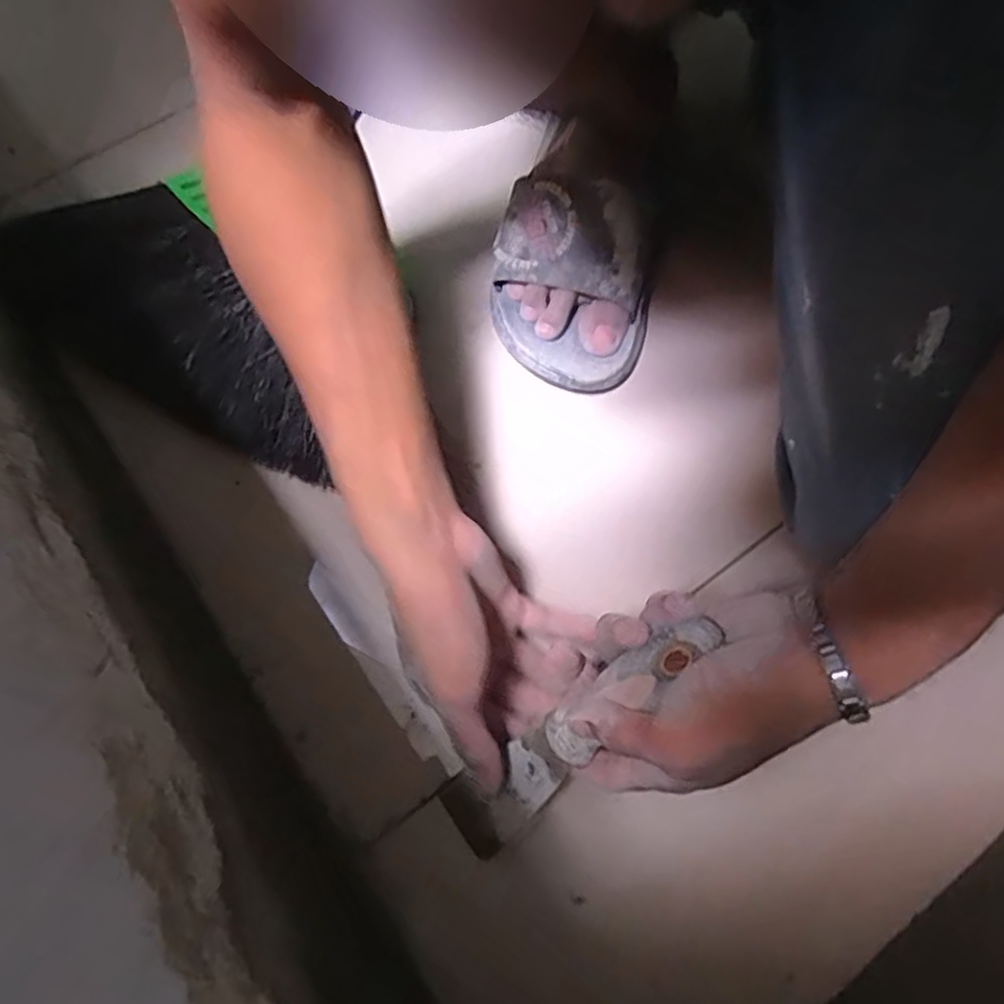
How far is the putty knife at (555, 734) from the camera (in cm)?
34.2
